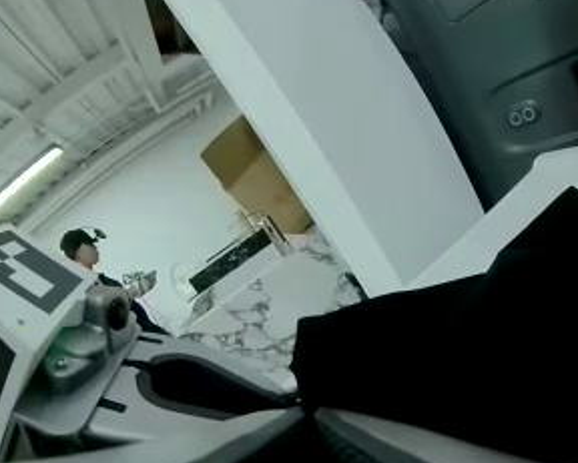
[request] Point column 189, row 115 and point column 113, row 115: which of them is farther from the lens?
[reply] Point column 189, row 115.
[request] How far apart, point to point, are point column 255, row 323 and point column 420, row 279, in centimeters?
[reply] 55.5 centimetres.
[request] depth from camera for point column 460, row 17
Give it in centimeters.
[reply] 41.6 centimetres.
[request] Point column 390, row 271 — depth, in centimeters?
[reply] 50.7 centimetres.
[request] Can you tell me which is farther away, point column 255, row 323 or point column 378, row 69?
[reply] Point column 255, row 323.
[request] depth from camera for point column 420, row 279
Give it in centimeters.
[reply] 28.1 centimetres.
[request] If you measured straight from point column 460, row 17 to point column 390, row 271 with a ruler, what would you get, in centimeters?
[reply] 46.0 centimetres.
